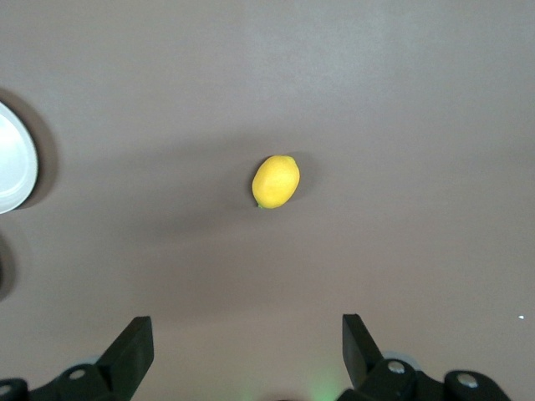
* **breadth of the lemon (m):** 0.062
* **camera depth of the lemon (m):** 0.469
